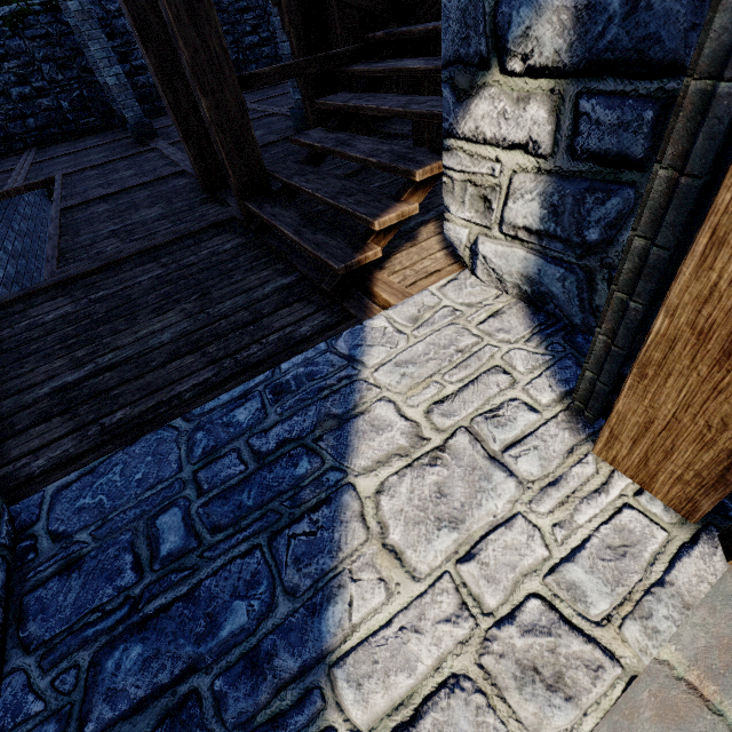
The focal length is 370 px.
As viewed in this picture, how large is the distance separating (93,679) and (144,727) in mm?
262

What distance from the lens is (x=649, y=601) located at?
1121 mm

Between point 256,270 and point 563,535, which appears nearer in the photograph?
point 563,535

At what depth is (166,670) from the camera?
46.7 inches

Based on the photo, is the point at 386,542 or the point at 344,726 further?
the point at 386,542

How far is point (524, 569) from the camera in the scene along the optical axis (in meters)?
1.23

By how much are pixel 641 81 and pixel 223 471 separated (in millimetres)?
2237

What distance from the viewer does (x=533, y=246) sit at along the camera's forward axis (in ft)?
6.46

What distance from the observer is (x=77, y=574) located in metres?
1.46

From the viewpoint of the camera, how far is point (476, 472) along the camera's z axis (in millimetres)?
1504

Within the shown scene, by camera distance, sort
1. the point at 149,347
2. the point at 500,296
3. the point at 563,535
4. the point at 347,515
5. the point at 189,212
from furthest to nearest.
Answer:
the point at 189,212 → the point at 149,347 → the point at 500,296 → the point at 347,515 → the point at 563,535

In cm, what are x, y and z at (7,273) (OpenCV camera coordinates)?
(-652, -168, 666)

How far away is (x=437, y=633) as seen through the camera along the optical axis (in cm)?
115

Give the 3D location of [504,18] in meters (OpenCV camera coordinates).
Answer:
(0.59, -1.47, 1.54)

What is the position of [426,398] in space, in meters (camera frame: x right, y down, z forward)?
(0.30, 0.16, 1.83)

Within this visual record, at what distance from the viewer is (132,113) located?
28.6 ft

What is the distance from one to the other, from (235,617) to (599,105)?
231 cm

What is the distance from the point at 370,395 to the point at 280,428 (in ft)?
1.58

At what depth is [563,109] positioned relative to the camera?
152cm

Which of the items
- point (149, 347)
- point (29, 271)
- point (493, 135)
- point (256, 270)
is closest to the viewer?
point (493, 135)

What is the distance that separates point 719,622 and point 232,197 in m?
5.38

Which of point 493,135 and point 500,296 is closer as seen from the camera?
point 493,135

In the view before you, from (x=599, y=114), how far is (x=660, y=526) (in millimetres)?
1542
